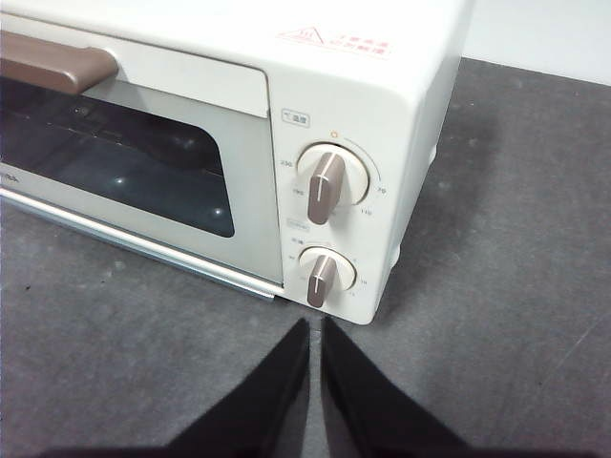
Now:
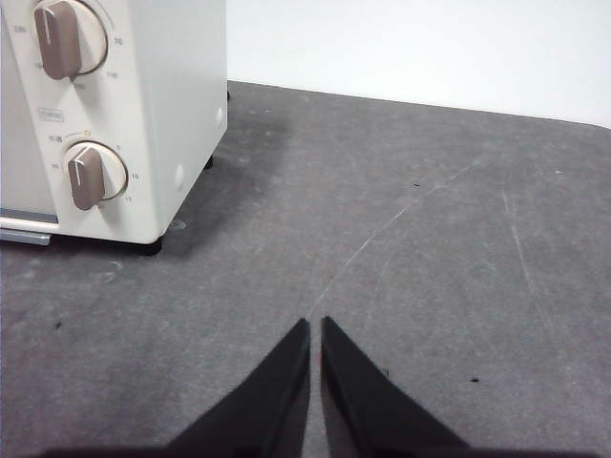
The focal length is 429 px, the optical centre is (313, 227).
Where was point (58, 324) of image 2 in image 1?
hidden
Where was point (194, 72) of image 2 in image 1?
[428, 147]
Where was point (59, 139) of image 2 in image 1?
[300, 242]
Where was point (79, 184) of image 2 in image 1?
[316, 292]
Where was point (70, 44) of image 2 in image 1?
[335, 195]
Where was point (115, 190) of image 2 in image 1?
[342, 287]
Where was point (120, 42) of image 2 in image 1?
[383, 191]
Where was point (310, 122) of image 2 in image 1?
[523, 126]
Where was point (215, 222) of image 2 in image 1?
[414, 278]
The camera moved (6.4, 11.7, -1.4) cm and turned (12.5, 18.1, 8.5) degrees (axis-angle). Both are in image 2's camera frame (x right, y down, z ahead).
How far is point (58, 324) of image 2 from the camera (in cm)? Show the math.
Same point in image 1: hidden, so can't triangulate
Estimated depth: about 25.4 cm
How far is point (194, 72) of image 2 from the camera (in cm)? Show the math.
Same point in image 1: (428, 147)
Lens distortion: small
Without the rotation = (428, 147) rotated by (-12.5, -18.1, -8.5) degrees = (283, 237)
Parallax in y = 237 - 72 = 165 px
Pixels from centre = 237 - 227 = 10 px
Depth = (focal length * move down - pixels from centre * move ahead) / parallax = (429 * 11.7 - 10 * (-1.4)) / 165 = (5019.3 - (-14)) / 165 = 5033.3 / 165 = 30.5 cm
